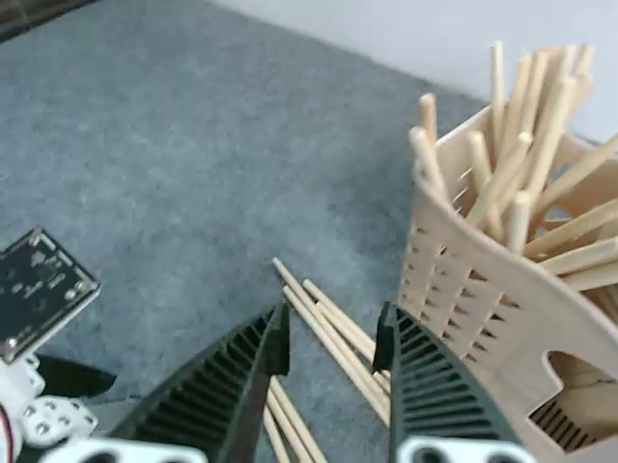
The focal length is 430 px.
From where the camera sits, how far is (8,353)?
15.6 cm

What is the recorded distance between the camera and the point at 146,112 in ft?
1.454

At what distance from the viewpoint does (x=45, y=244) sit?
0.167 meters

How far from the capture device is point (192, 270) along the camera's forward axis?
32.9 cm

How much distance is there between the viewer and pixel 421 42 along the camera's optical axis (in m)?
0.445

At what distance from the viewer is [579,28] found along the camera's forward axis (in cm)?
35.1

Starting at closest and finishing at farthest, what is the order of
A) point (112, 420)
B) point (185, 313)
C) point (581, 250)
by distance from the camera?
1. point (581, 250)
2. point (112, 420)
3. point (185, 313)

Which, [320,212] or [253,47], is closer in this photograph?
[320,212]

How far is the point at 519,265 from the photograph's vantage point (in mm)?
152

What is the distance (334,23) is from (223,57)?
132mm

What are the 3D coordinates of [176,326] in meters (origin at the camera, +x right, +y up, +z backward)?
(-0.100, -0.065, -0.302)

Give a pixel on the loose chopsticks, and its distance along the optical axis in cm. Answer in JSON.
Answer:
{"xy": [323, 323], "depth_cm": 29.9}

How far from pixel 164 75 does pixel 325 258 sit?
29.8 cm

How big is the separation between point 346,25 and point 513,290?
411 millimetres

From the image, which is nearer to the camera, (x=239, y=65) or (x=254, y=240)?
(x=254, y=240)

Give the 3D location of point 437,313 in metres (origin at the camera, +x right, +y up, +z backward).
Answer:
(0.060, -0.042, -0.224)

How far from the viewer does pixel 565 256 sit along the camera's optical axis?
0.458 ft

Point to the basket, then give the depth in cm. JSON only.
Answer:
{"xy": [474, 280], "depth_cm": 18.1}

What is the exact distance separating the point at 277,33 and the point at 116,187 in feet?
0.927
